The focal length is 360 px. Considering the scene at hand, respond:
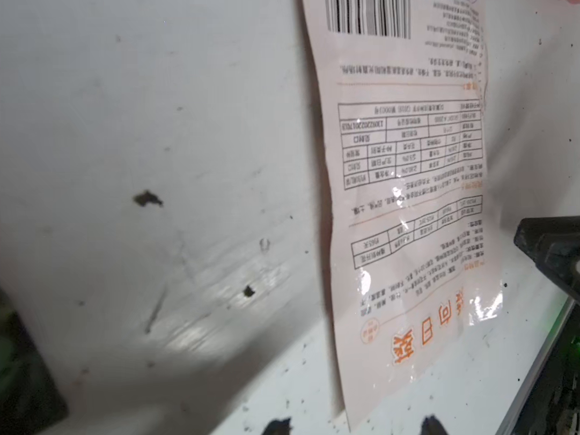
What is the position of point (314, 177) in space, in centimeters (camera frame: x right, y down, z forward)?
(0.8, -1.1, 11.1)

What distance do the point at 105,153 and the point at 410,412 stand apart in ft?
0.508

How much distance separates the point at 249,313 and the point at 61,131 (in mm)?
59

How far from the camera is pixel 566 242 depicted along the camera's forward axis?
0.460ft

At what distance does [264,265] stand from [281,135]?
0.035 meters

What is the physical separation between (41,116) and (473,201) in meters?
0.165

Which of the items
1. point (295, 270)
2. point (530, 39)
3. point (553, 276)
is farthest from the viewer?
point (530, 39)

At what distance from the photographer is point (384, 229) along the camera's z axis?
13.3cm

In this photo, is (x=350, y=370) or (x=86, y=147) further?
(x=350, y=370)

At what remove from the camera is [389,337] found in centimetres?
14.1

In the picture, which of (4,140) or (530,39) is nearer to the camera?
(4,140)

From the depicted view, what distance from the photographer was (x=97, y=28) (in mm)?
76

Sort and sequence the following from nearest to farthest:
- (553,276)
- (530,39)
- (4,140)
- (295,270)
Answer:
1. (4,140)
2. (295,270)
3. (553,276)
4. (530,39)

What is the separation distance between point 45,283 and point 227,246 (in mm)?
37

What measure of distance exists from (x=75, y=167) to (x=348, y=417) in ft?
0.379

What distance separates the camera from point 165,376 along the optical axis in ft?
0.313

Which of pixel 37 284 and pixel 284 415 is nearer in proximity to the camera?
pixel 37 284

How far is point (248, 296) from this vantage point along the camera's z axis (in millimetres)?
105

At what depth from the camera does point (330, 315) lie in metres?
0.124

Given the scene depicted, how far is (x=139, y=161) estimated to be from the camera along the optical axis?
0.274 ft

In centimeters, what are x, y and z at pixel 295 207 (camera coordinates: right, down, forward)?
(0.2, -0.3, 10.9)

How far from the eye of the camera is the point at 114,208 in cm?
8.3

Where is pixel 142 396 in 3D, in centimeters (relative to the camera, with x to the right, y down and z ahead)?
(-3.4, 4.0, 9.3)
